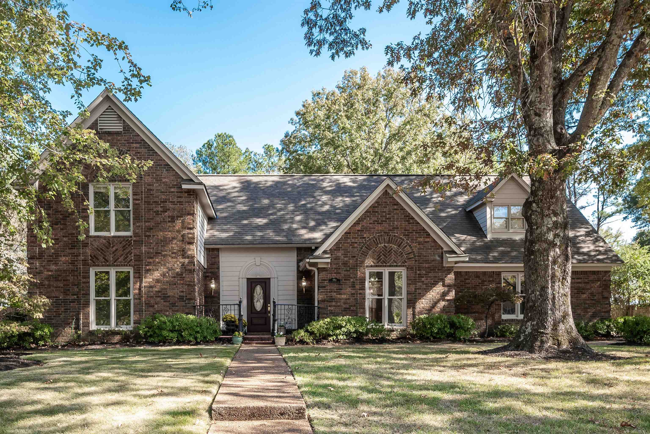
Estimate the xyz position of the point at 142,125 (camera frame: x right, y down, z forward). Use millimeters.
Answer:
(-6299, -3155, 18297)

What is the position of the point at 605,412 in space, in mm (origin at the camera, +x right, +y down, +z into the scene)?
(3841, 2677, 7262)

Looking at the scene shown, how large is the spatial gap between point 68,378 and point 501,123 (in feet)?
39.4

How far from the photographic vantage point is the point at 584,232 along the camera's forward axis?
2289 cm

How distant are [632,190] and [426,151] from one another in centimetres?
1665

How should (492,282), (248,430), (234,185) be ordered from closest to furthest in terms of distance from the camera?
(248,430) < (492,282) < (234,185)

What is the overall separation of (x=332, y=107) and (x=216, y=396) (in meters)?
33.4

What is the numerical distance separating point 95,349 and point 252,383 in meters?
9.10

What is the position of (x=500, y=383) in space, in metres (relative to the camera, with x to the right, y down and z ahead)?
(3.09, 2.92, 9.34)

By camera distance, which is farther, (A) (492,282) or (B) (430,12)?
(A) (492,282)

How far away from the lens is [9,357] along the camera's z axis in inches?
519

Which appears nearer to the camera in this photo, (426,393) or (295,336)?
(426,393)

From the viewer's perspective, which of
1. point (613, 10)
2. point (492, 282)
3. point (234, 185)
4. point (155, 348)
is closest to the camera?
point (613, 10)

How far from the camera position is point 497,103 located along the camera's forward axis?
42.8ft

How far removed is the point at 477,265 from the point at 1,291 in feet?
52.3

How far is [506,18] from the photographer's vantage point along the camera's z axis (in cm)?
1218

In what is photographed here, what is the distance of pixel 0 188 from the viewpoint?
12.3 m

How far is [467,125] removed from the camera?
1450 centimetres

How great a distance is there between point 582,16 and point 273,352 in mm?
12772

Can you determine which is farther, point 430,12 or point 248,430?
point 430,12

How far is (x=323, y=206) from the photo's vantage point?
2356 centimetres

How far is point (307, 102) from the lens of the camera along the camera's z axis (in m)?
40.6

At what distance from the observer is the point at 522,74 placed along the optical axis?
45.7ft
